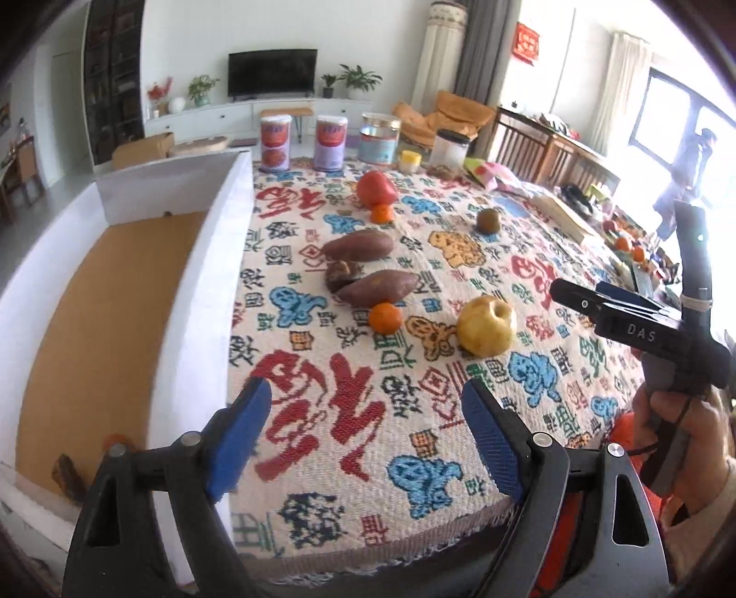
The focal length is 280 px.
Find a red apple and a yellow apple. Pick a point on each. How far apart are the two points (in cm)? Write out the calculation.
Red apple: at (376, 190), depth ≈ 42.0 cm
Yellow apple: at (486, 322), depth ≈ 25.4 cm
Offset in the image plane ≈ 21.9 cm
Depth offset = 42.0 − 25.4 = 16.6 cm
Total distance = √(offset in the image plane² + depth offset²) = √(21.9² + 16.6²) = 27.5 cm
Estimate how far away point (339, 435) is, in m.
0.213
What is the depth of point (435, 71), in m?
2.024
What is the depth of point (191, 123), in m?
1.980
